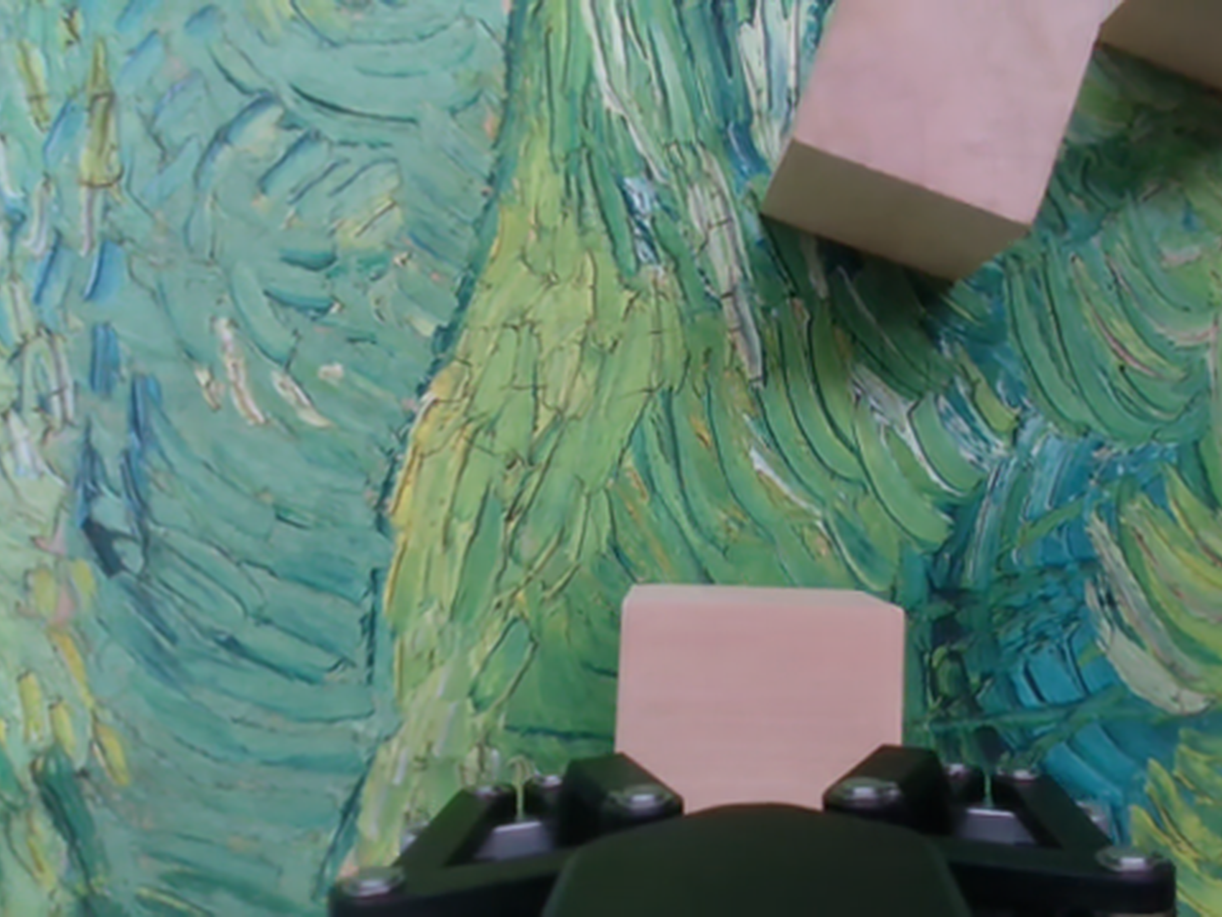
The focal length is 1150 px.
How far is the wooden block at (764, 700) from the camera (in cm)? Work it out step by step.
Actual size ≈ 6.2 cm
Edge pixels: (620, 696), (902, 704)
Size in the image = √((902 − 620)² + (704 − 696)²) = 282 px
Distance = focal length × actual size / size in the image = 1150 × 6.2 / 282 = 25.3 cm
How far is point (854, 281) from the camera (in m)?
0.31
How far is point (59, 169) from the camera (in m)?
0.28
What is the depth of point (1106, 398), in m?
0.32
